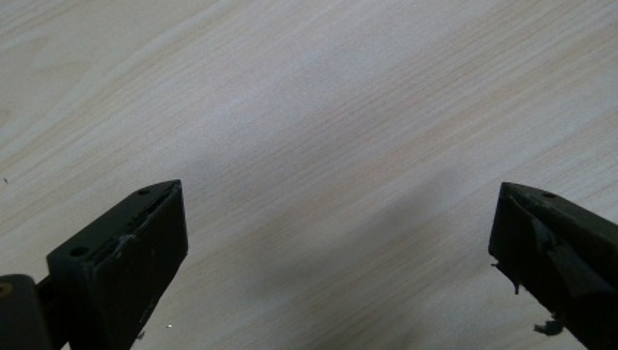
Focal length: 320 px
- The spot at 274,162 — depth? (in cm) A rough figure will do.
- Roughly 13 cm.
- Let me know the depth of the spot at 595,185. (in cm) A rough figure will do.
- Roughly 12 cm.
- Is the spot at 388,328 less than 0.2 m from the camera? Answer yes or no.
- Yes.
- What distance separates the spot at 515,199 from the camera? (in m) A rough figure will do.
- Roughly 0.08 m.
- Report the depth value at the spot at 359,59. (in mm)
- Roughly 131 mm.
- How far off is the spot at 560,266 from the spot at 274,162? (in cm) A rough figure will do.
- Roughly 9 cm.
